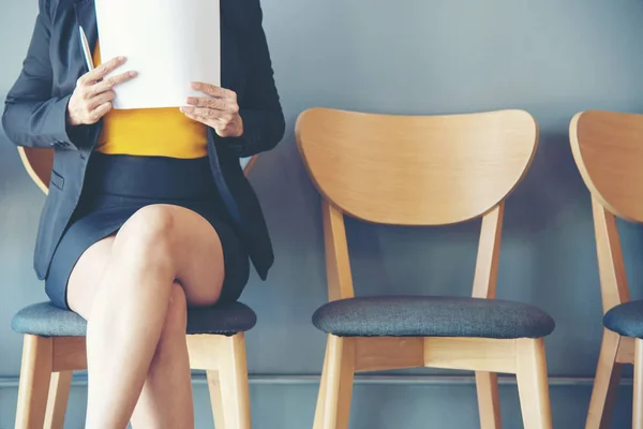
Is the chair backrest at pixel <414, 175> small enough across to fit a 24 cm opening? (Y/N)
N
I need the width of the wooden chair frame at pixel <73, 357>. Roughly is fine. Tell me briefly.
Best guess: 42 cm.
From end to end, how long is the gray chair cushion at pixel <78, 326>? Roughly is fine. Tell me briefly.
Around 43 cm, longest side.
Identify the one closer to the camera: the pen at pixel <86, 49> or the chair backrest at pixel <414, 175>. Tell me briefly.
The pen, I think.
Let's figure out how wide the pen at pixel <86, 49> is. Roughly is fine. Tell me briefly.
Probably around 1 cm.
